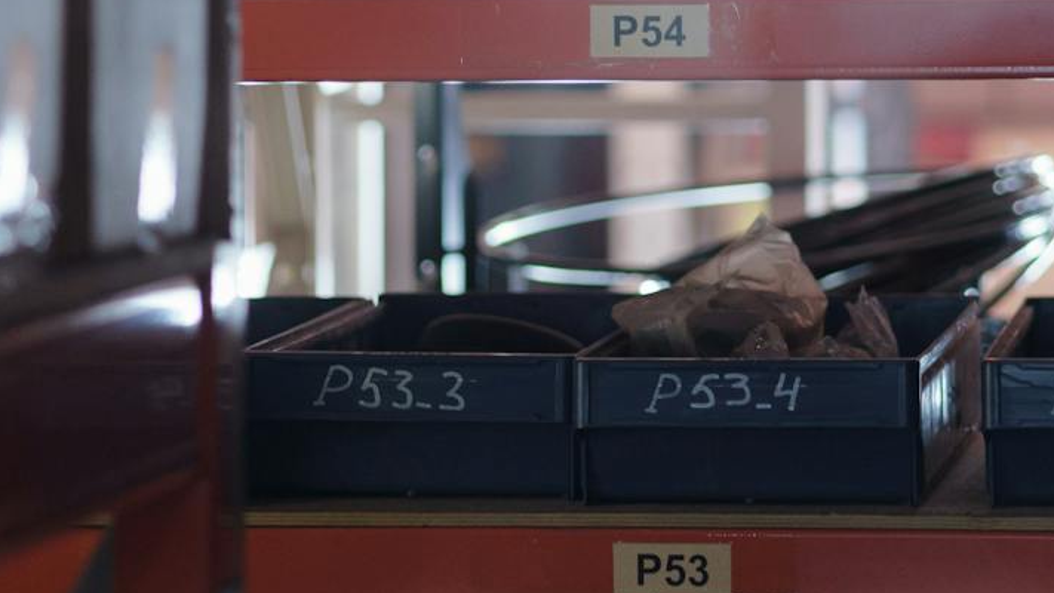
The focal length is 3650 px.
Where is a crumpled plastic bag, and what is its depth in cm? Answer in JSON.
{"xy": [753, 307], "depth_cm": 202.1}
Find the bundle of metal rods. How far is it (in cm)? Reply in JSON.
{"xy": [850, 236], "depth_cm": 222.9}
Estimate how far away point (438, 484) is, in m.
1.955
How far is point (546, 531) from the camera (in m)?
1.911
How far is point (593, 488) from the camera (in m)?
1.942
